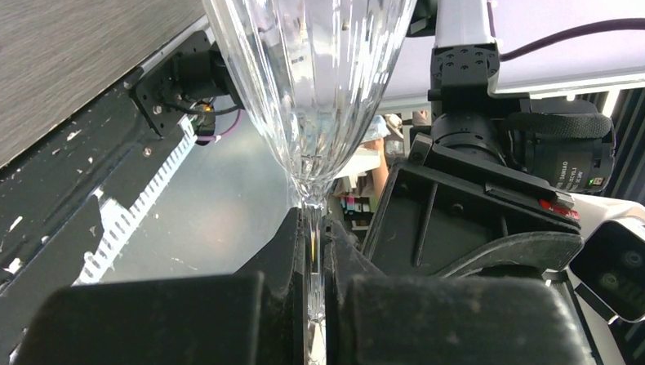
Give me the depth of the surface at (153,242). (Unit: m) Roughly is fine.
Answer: 0.43 metres
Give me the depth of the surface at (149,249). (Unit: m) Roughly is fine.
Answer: 0.42 metres
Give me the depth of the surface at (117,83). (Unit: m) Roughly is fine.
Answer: 0.40 metres
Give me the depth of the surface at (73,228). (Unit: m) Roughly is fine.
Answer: 0.33 metres
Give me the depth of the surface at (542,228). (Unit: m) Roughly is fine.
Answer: 0.17 metres
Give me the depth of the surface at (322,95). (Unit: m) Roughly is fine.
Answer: 0.09 metres
